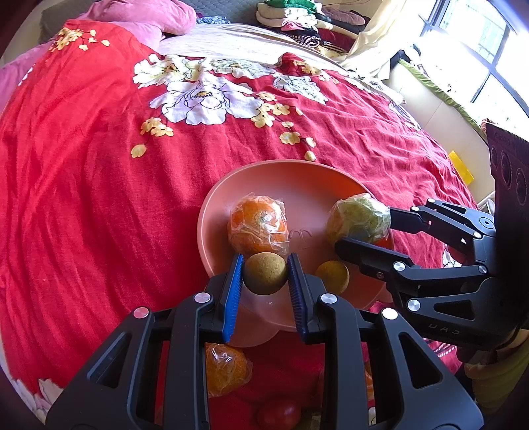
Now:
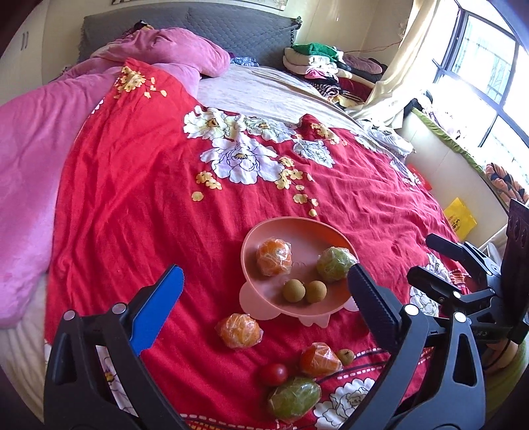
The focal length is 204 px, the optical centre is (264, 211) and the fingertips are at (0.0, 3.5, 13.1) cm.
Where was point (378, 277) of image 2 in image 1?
[409, 243]
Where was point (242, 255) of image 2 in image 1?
[199, 230]
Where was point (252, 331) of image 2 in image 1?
[232, 370]
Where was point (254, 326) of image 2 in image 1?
[234, 361]
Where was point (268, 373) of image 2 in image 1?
[272, 415]
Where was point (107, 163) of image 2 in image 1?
[28, 134]
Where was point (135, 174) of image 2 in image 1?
[67, 141]
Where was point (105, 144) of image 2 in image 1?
[27, 113]
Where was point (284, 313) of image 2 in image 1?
[284, 330]
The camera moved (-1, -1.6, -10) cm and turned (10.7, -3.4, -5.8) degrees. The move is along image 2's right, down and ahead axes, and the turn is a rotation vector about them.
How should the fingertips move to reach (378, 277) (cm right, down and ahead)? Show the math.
Same point in image 1: (409, 243)
Lens distortion: too large to triangulate
Estimated depth ≈ 25.3 cm
Right of the camera ≈ 16.6 cm
Down from the camera ≈ 9.5 cm
From the fingertips = (right, down, depth) − fingertips = (16.6, 9.5, 25.3) − (0.0, 3.5, 13.1) = (16.6, 6.0, 12.2) cm
If I closed now, would that point be between the fingertips? no
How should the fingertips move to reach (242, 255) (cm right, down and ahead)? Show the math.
Same point in image 1: (199, 230)
Lens distortion: small
Corrected for the turn = (199, 230) rotated by (-10.7, 3.4, 5.8) degrees = (207, 263)
Shift in x = 207 − 242 = -35 px
Pixels from centre = 207 − 264 = -57 px
Depth = (focal length × move right − pixels from centre × move ahead) / shift = (204 × (-1) − (-57) × (-10)) / (-35) = (-204 − 570) / (-35) = -774 / (-35) = 22.1 cm
Right of the camera = (x − centre x) × depth / focal length = (242 − 264) × 22.1 / 204 = -2.4 cm
Down from the camera = (y − centre y) × depth / focal length = (255 − 211) × 22.1 / 204 = 4.8 cm
From the fingertips = (right, down, depth) − fingertips = (-2.4, 4.8, 22.1) − (0.0, 3.5, 13.1) = (-2.4, 1.3, 9.0) cm
If I closed now, would that point be between the fingertips? no
